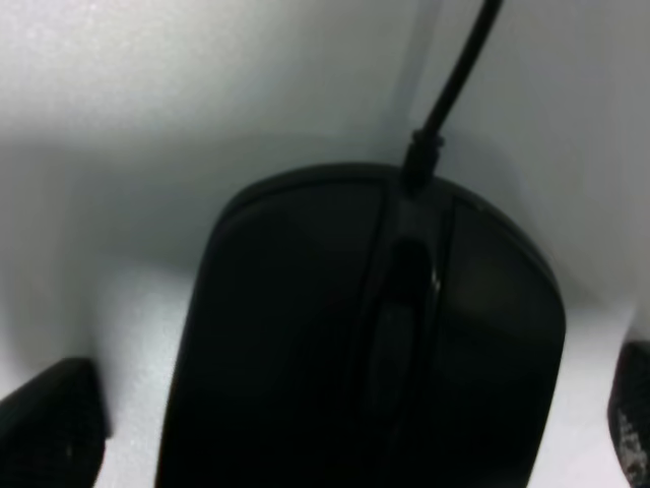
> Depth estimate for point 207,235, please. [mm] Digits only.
107
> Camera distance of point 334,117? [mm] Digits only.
99
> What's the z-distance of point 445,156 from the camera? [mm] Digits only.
102
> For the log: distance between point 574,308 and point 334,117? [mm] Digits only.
57
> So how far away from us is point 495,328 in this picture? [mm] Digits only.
99
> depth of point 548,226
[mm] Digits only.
108
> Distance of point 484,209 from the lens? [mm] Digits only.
100
